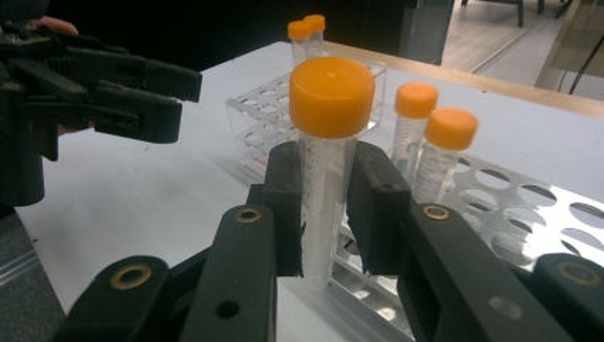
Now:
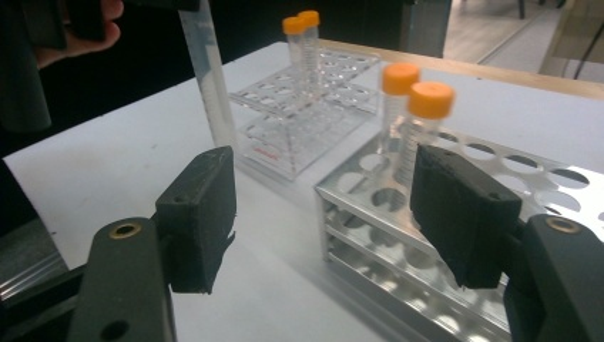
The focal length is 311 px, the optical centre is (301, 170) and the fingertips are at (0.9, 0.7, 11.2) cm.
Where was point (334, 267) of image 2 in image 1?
[331, 289]
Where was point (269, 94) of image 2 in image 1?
[271, 102]
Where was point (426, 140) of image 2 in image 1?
[442, 167]
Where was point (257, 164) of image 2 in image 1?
[254, 173]
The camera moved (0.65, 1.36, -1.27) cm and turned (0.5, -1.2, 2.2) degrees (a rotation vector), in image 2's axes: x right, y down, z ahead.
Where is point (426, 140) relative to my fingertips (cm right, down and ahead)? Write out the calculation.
In image 1: (442, 167)
Lens distortion: small
Corrected for the turn = (442, 167) rotated by (-0.5, 1.2, -2.2) degrees = (450, 164)
Parallax in x = 450 − 426 = 24 px
Pixels from centre = 450 − 301 = 149 px
Depth = (focal length × move right − pixels from centre × move ahead) / parallax = (311 × 0.65 − 149 × (-1.27)) / 24 = (202.15 − (-189.23)) / 24 = 391.38 / 24 = 16.3 cm
Right of the camera = (x − centre x) × depth / focal length = (426 − 301) × 16.3 / 311 = 6.6 cm
Down from the camera = (y − centre y) × depth / focal length = (140 − 170) × 16.3 / 311 = -1.6 cm
From the fingertips = (right, down, depth) − fingertips = (6.6, -1.6, 16.3) − (0.9, 0.7, 11.2) = (5.7, -2.3, 5.1) cm
Between the fingers? no
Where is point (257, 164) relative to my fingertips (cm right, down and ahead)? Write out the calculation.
In image 1: (254, 173)
Lens distortion: small
Corrected for the turn = (254, 173) rotated by (-0.5, 1.2, -2.2) degrees = (261, 177)
Parallax in y = 177 − 164 = 13 px
Pixels from centre = 177 − 170 = 7 px
Depth = (focal length × move down − pixels from centre × move ahead) / parallax = (311 × 1.36 − 7 × (-1.27)) / 13 = (422.96 − (-8.89)) / 13 = 431.85 / 13 = 33.2 cm
Right of the camera = (x − centre x) × depth / focal length = (257 − 301) × 33.2 / 311 = -4.7 cm
Down from the camera = (y − centre y) × depth / focal length = (164 − 170) × 33.2 / 311 = -0.6 cm
From the fingertips = (right, down, depth) − fingertips = (-4.7, -0.6, 33.2) − (0.9, 0.7, 11.2) = (-5.6, -1.3, 22.0) cm
Between the fingers? no
